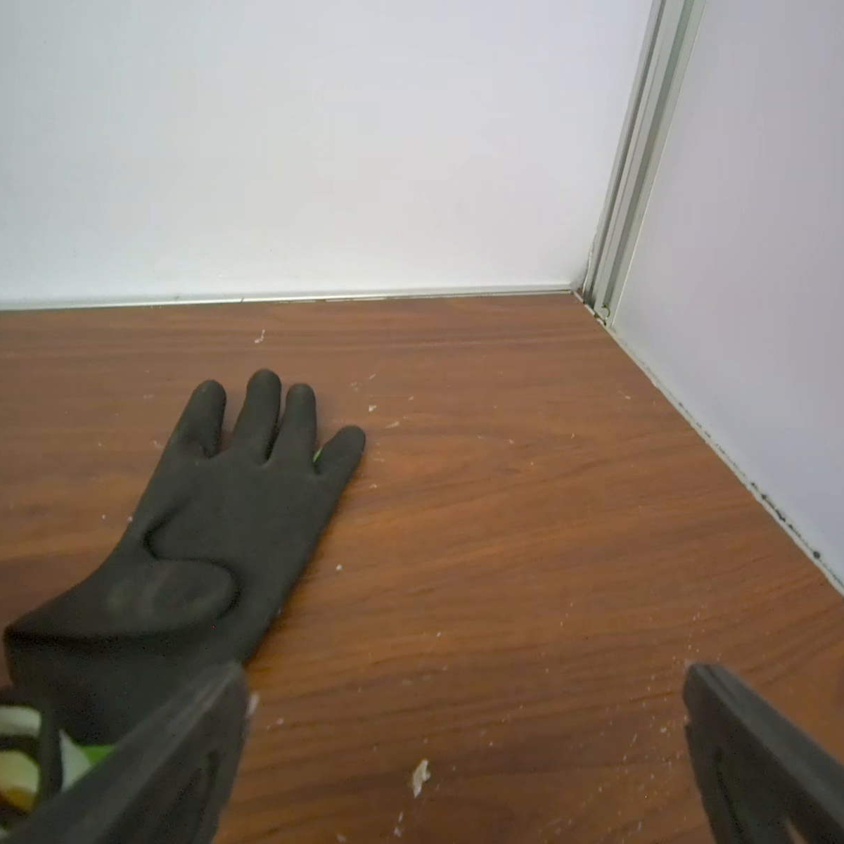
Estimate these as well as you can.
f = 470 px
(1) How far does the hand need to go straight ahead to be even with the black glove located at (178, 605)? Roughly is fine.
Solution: 7 cm
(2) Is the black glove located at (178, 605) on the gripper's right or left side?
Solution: Left
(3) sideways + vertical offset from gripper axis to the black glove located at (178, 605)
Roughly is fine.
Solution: Left by 11 cm, down by 6 cm
